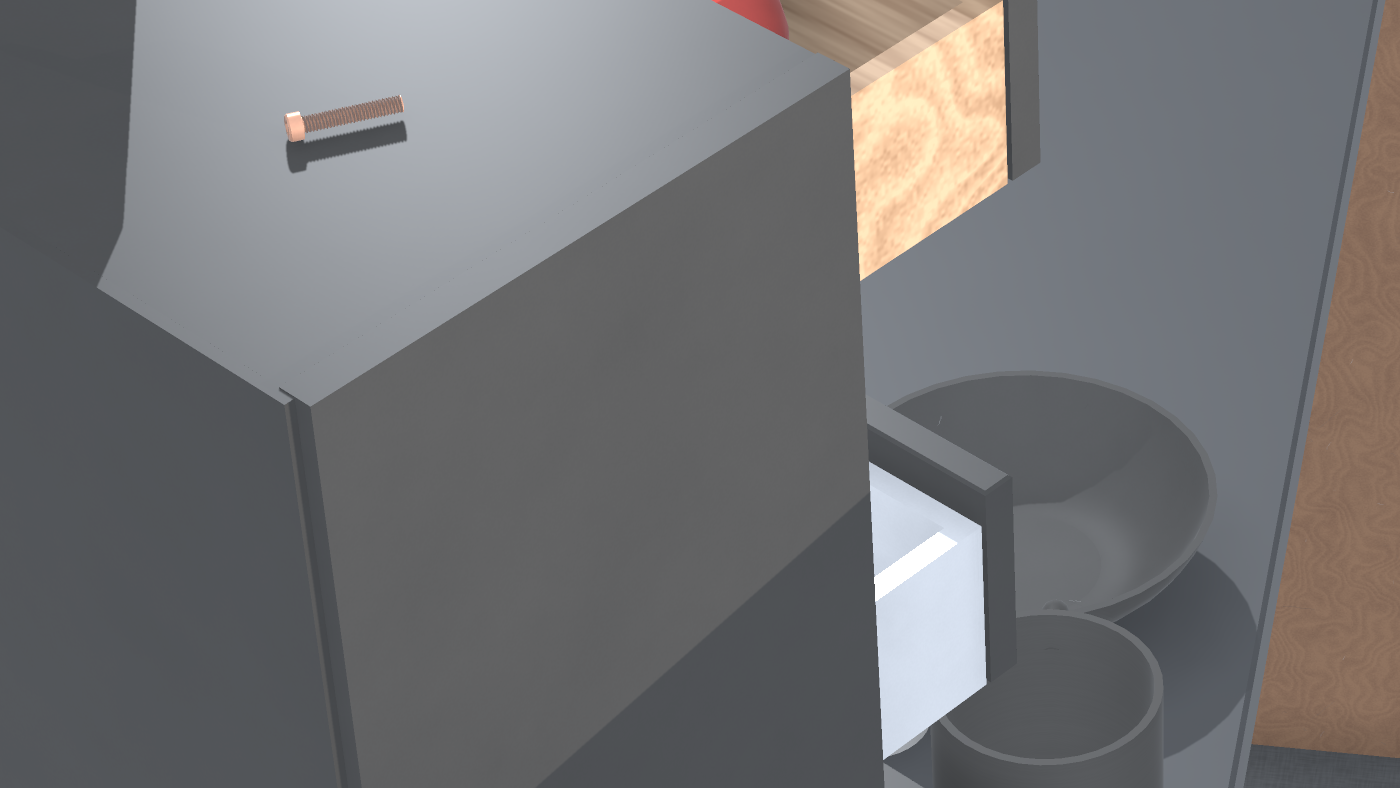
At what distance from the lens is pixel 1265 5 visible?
2218mm

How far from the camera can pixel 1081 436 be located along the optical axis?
195.7 cm

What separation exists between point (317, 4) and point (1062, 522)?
610mm

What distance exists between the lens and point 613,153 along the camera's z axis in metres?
1.345

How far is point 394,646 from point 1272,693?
148.5 centimetres

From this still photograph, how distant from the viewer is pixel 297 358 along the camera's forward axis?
1.283 metres

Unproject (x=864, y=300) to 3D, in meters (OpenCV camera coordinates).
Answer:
(0.067, -0.038, 2.068)

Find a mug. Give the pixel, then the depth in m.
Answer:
[1059, 712], 1.786 m

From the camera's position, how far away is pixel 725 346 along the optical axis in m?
1.380

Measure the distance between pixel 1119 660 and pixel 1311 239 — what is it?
0.376m

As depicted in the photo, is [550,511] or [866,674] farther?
[866,674]

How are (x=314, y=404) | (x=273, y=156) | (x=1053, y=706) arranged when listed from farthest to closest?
1. (x=1053, y=706)
2. (x=273, y=156)
3. (x=314, y=404)

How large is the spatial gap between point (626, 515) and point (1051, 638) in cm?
41.4

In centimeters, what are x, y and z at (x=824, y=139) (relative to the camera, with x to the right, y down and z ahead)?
(3.4, -6.9, 137.3)

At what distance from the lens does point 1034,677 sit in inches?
69.95

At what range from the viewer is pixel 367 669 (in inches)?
52.23

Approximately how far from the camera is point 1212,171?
212.4 cm

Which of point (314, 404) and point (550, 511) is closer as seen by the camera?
point (314, 404)
